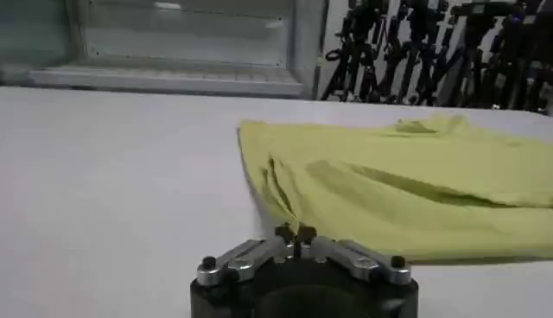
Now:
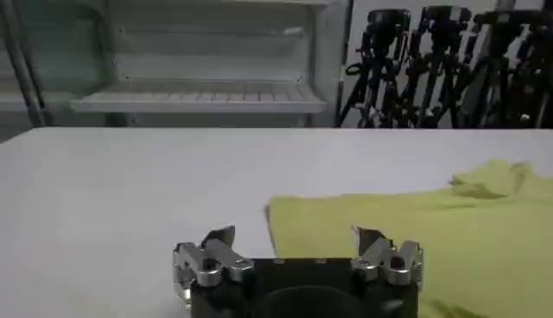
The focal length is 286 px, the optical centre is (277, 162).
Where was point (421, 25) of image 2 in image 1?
[400, 11]
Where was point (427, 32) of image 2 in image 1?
[405, 20]
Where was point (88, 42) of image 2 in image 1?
[52, 12]
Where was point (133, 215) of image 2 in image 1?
[77, 163]
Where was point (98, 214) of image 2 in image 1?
[36, 161]
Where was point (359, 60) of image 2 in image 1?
[339, 46]
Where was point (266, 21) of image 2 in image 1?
[246, 1]
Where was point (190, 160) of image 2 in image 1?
[151, 119]
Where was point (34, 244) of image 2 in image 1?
out of view
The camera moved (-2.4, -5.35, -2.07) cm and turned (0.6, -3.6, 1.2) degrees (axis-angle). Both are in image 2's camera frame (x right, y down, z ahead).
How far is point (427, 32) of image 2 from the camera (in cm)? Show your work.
Match in image 1: (405, 20)
Lens distortion: small
With the camera's turn undone = (405, 20) rotated by (-0.6, 3.6, -1.2) degrees = (423, 17)
Disparity in y = 17 − 32 = -15 px
Pixels from centre = 17 − 162 = -145 px
Depth = (focal length × move down − pixels from centre × move ahead) / disparity = (286 × (-5.35) − (-145) × (-2.07)) / (-15) = (-1530.1 − 300.15) / (-15) = -1830.25 / (-15) = 122.0 cm
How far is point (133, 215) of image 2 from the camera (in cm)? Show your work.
Match in image 1: (77, 163)
Lens distortion: small
With the camera's turn undone = (77, 163) rotated by (-0.6, 3.6, -1.2) degrees = (103, 170)
Disparity in y = 170 − 215 = -45 px
Pixels from centre = 170 − 162 = 8 px
Depth = (focal length × move down − pixels from centre × move ahead) / disparity = (286 × (-5.35) − 8 × (-2.07)) / (-45) = (-1530.1 − (-16.56)) / (-45) = -1513.54 / (-45) = 33.6 cm
